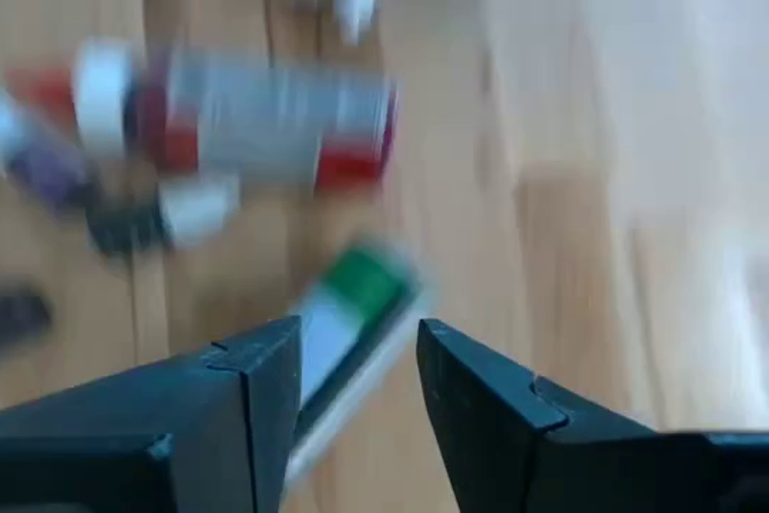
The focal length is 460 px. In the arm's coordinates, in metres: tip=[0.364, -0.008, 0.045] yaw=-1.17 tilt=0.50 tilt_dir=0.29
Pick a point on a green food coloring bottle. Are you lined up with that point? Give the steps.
Green food coloring bottle: at (348, 308)
Spot straight below the gripper: (345, 332)
Error right in the picture ≈ 0.001 m
Error up in the picture ≈ 0.008 m
Picture right, in the arm's axes = (cos(yaw), sin(yaw)) = (cos(-1.17), sin(-1.17)) = (0.390, -0.921)
Picture up, in the arm's axes = (-sin(yaw), cos(yaw)) = (0.921, 0.390)
Move = error right * picture right + error up * picture up = 0.001 * (0.390, -0.921) + 0.008 * (0.921, 0.390) = (0.008, 0.002) m
New position = tip + move = (0.364, -0.008) + (0.008, 0.002) = (0.372, -0.006) m
Distance to move = sqrt(0.008^2 + 0.002^2) = 0.008 m
Lined up (within 0.02 m)? 0.008 < 0.02, so yes
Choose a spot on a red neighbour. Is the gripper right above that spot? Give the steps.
Red neighbour: at (242, 116)
Spot straight below the gripper: (345, 332)
Error right in the picture ≈ -0.033 m
Error up in the picture ≈ 0.064 m
Picture right, in the arm's axes = (cos(yaw), sin(yaw)) = (cos(-1.17), sin(-1.17)) = (0.390, -0.921)
Picture up, in the arm's axes = (-sin(yaw), cos(yaw)) = (0.921, 0.390)
Move = error right * picture right + error up * picture up = -0.033 * (0.390, -0.921) + 0.064 * (0.921, 0.390) = (0.046, 0.055) m
New position = tip + move = (0.364, -0.008) + (0.046, 0.055) = (0.410, 0.047) m
Distance to move = sqrt(0.046^2 + 0.055^2) = 0.072 m
Lined up (within 0.02 m)? 0.072 >= 0.02, so no
